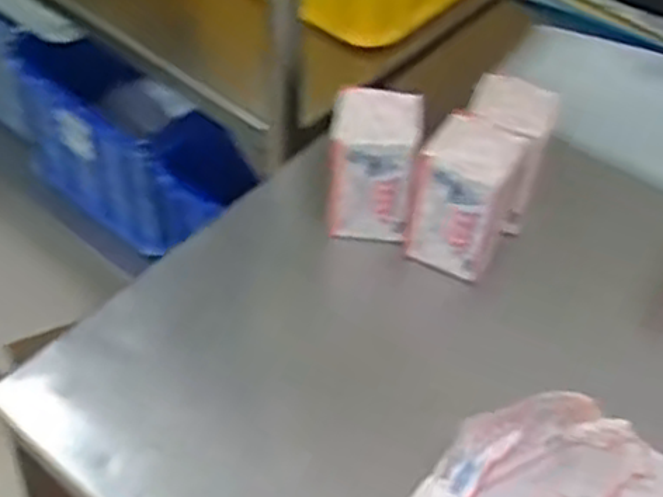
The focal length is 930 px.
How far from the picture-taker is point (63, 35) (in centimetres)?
152.1

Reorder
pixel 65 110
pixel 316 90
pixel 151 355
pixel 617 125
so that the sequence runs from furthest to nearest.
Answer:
pixel 65 110
pixel 316 90
pixel 617 125
pixel 151 355

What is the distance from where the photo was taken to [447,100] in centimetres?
109.9

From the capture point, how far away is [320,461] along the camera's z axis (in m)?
0.780

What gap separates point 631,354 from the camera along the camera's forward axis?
0.817 meters

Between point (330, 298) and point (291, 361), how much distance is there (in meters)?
0.068

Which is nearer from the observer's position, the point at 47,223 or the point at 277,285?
the point at 277,285

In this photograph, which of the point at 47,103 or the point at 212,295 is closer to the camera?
the point at 212,295

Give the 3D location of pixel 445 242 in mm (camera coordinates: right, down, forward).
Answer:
(98, -5, 799)

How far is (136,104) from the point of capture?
5.475 feet

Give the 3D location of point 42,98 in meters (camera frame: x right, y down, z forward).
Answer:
(-0.498, -0.258, 1.609)

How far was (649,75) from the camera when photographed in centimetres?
102.2

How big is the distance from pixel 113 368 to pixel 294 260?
0.190m

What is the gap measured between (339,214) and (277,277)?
82mm

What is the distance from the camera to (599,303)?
83.9 cm

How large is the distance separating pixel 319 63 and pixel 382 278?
40.0 centimetres

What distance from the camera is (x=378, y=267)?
841 mm

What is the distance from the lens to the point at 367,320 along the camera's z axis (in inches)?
33.71

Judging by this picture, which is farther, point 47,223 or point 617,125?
point 47,223

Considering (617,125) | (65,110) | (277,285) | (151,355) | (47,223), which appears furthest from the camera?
(47,223)

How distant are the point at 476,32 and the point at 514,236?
0.325m

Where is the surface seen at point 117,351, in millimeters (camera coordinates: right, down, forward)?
(-174, 84, 755)

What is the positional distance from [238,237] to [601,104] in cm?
42.8
